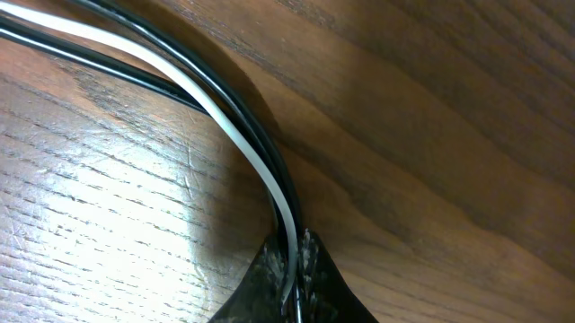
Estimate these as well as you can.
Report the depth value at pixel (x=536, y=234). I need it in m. 0.11 m
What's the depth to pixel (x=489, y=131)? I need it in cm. 10 cm
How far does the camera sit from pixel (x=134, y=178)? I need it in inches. 3 in
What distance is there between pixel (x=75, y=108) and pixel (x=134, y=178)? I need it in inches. 1 in
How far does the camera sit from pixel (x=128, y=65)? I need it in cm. 8 cm
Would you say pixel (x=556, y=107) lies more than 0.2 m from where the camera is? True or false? false
